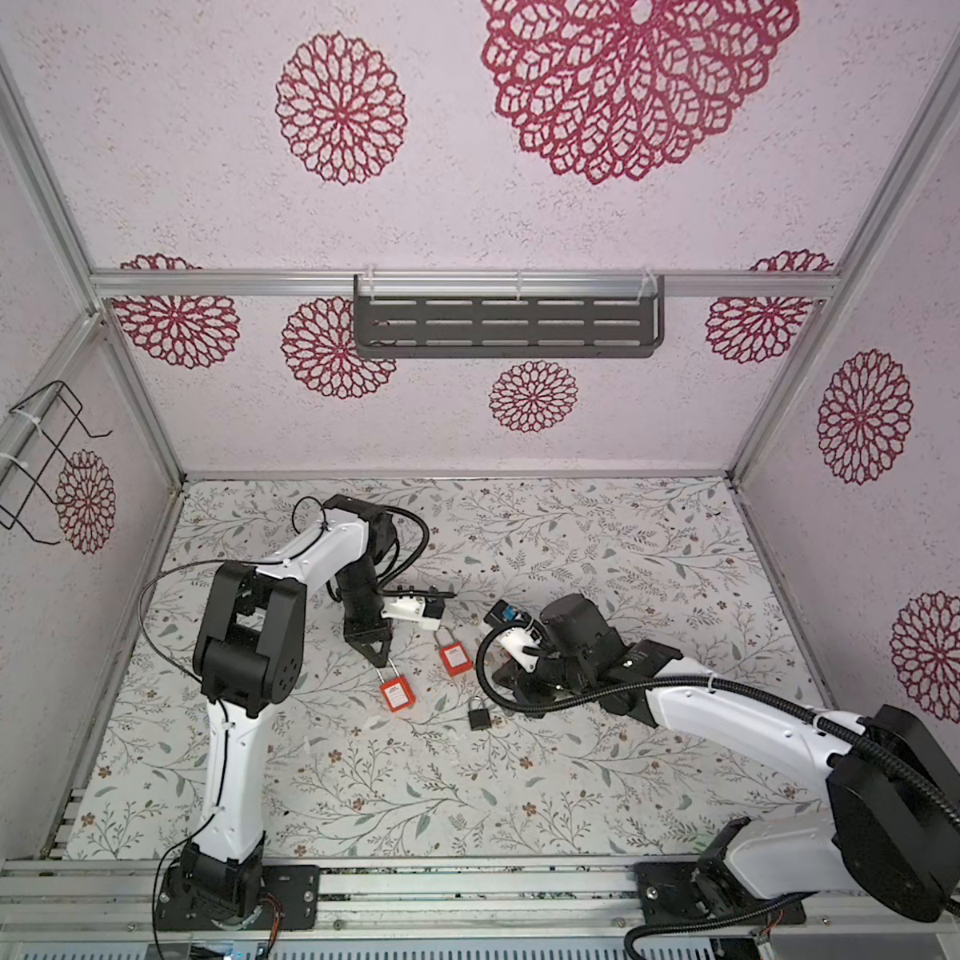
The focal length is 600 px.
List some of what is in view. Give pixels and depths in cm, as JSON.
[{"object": "aluminium base rail", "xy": [585, 898], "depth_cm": 77.0}]
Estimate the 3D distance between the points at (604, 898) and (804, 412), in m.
0.88
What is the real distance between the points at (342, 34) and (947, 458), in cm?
94.1
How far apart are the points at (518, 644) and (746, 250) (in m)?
0.71
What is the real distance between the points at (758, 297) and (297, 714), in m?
1.01
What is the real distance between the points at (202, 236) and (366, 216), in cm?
25.2
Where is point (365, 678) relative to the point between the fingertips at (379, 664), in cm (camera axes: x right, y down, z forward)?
-2.6, 3.0, 3.2
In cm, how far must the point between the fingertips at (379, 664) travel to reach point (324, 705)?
10.9
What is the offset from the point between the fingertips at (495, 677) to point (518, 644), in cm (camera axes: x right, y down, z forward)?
1.9, -6.5, -9.3
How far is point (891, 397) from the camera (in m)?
0.88
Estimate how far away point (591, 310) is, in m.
0.95
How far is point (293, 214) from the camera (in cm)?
87.4
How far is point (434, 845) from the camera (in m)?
0.80
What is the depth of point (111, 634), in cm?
105.9
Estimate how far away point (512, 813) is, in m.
0.83
